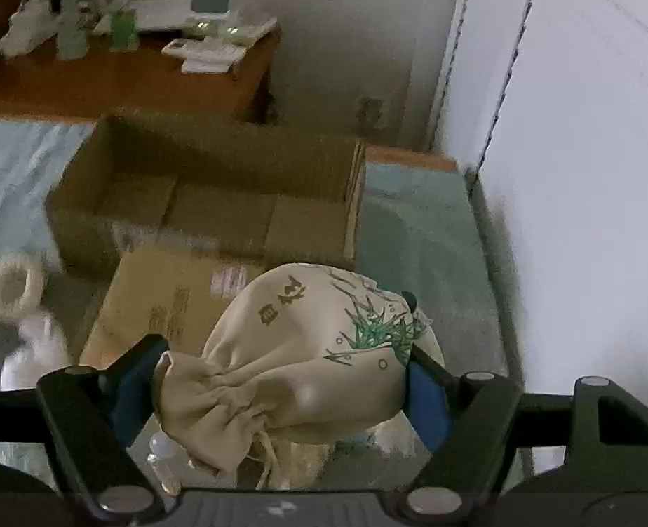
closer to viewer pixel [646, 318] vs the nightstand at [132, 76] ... pixel [646, 318]
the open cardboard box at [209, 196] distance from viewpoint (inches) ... 17.5
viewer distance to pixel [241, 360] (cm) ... 12.5
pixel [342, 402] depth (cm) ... 12.2
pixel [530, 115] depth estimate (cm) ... 41.3
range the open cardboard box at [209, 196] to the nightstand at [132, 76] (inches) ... 16.0
